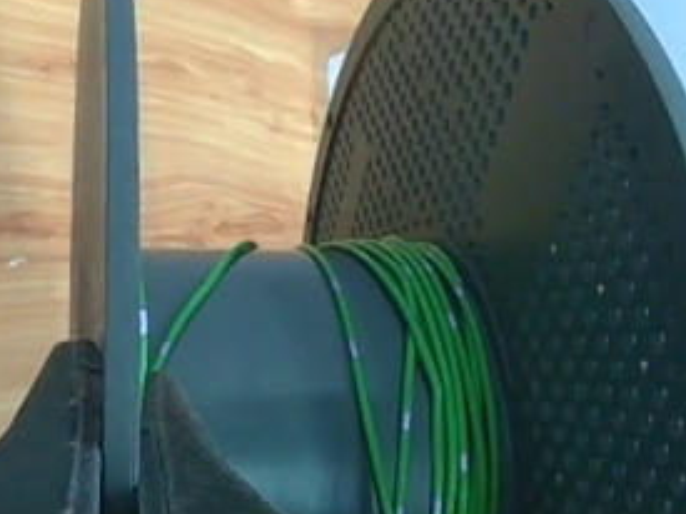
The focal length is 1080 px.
Prompt: How much distance separates the camera from the surface at (572, 248)? A rough figure will do. Use a full sentence.
Response: The camera is separated from the surface at (572, 248) by 169 millimeters.

Prompt: Estimate the camera's range to the surface at (56, 126). A rough figure will do. Use a full sentence.
Response: The depth of the surface at (56, 126) is 452 millimeters.

Prompt: Tell me the distance from the viewpoint to the spool seen at (550, 268). A rough figure will do. Use a full sentence.
Response: The distance from the camera to the spool seen at (550, 268) is 174 millimeters.

Prompt: Find the real distance, not the image one, between the spool seen at (550, 268) and the surface at (375, 56). A rough figure will do. Use a full sentence.
Response: As the crow flies, the spool seen at (550, 268) to the surface at (375, 56) is 76 millimeters.

